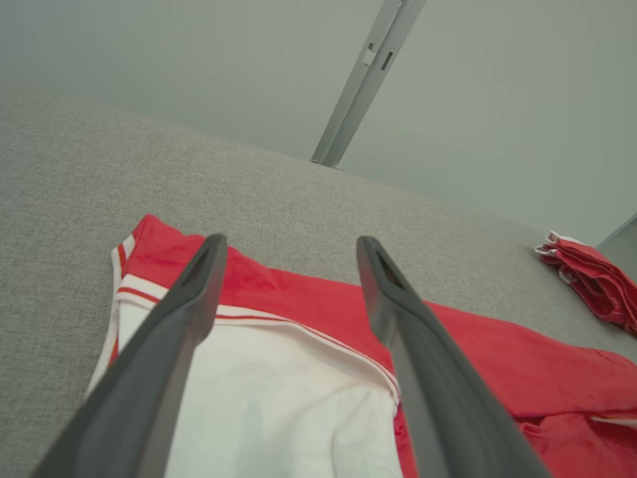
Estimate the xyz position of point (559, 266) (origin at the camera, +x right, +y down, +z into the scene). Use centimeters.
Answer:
(34.6, 3.9, 50.2)

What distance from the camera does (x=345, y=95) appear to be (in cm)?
68.0

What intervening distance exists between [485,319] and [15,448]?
1.061 ft

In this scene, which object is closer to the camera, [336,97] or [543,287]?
[543,287]

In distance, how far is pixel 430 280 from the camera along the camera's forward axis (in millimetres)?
322

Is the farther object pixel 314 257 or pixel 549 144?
pixel 549 144

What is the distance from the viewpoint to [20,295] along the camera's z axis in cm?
15.0

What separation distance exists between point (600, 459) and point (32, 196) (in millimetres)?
437

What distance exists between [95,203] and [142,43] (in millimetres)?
480

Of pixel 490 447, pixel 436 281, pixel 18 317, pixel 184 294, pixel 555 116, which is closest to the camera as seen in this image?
pixel 490 447

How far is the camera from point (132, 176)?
0.828ft

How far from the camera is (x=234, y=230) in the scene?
25.6 centimetres

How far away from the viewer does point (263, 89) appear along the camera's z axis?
0.63 meters

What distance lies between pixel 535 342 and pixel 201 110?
25.32 inches

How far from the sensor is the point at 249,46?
574mm

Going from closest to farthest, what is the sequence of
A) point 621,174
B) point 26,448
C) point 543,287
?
1. point 26,448
2. point 543,287
3. point 621,174

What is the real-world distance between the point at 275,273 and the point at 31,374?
0.482 ft

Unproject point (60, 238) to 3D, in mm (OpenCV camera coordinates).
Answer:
(-162, 0, 183)

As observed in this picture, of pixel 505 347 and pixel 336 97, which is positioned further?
pixel 336 97

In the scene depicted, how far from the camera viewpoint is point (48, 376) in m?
0.14

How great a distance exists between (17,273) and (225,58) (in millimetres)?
555

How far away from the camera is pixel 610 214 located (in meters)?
1.09

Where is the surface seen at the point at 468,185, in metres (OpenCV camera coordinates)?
(0.398, -0.144, 0.908)
